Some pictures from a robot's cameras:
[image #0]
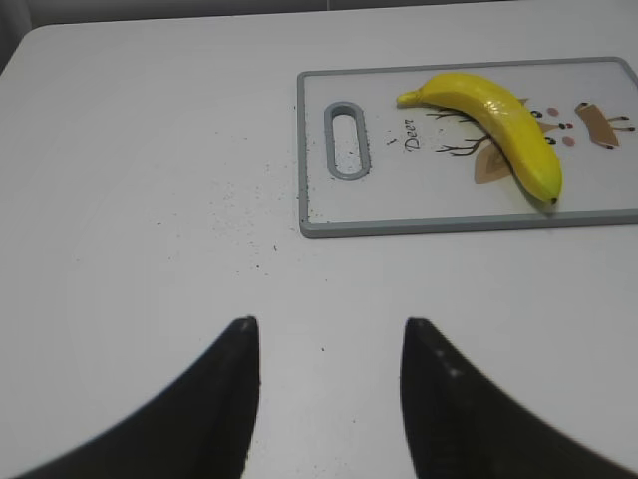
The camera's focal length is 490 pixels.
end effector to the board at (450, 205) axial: 0.293 metres
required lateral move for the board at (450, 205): Right
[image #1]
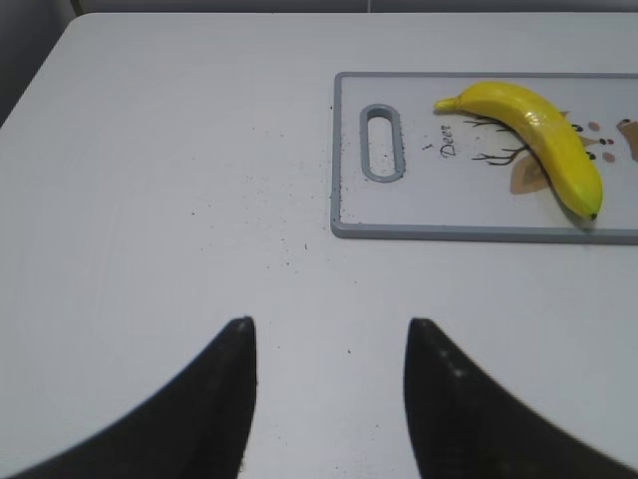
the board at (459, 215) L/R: Right
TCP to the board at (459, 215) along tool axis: 0.287 metres
